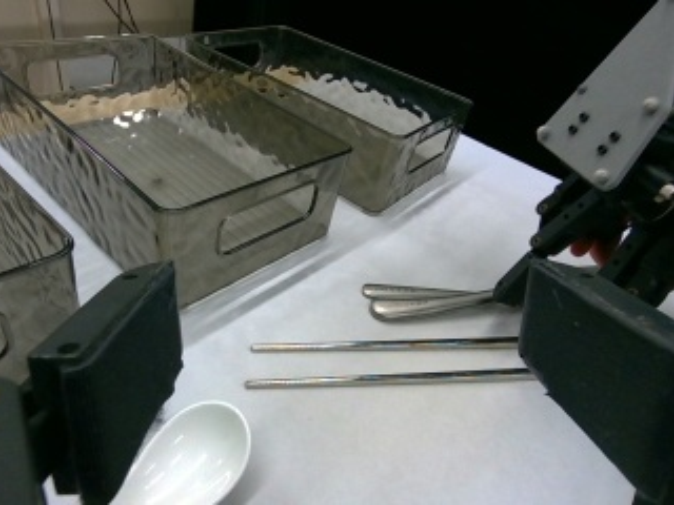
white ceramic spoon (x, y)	x=186, y=459
